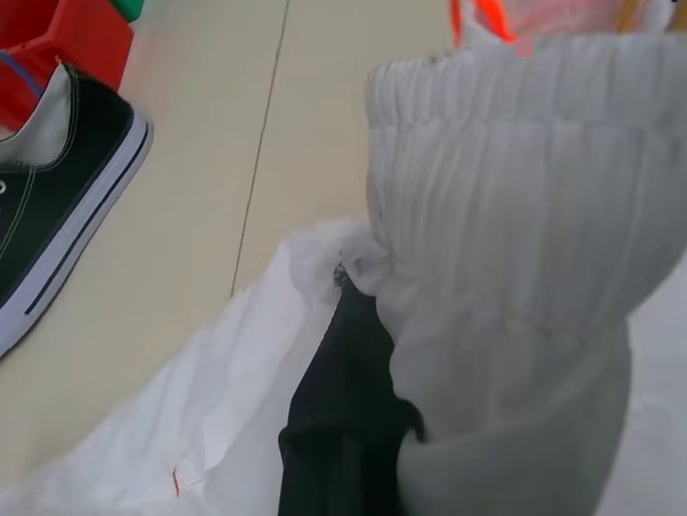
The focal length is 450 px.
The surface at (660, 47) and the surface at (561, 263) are 39 mm apart.
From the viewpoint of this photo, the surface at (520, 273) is 85 mm away.
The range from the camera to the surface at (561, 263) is 84 mm.
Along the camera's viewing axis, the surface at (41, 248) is 318 mm out.
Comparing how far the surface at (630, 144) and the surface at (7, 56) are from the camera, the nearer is the surface at (630, 144).
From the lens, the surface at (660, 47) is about 72 mm away.
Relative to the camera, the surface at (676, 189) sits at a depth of 80 mm.
